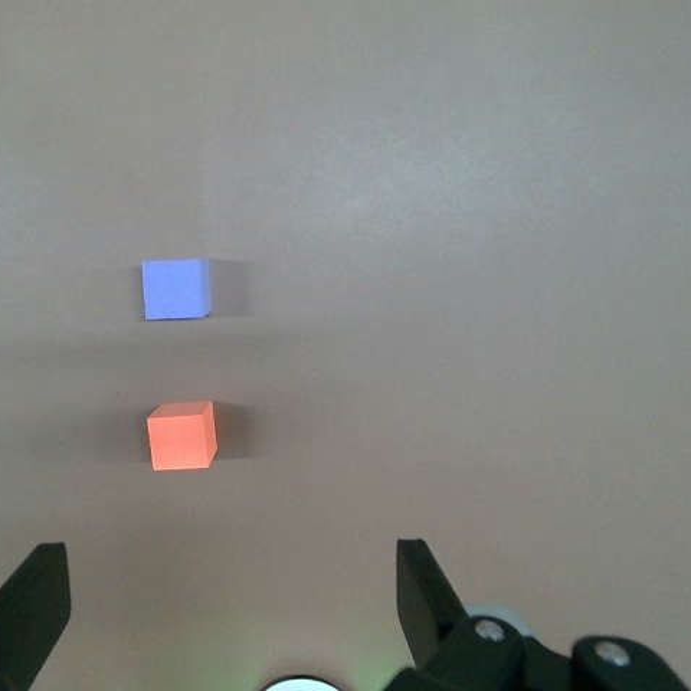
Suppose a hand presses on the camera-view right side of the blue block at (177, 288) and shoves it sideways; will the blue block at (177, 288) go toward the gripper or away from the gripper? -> Away from the gripper.
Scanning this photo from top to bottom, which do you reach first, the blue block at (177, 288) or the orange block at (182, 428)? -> The blue block.
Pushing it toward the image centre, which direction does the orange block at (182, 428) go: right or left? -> Right.
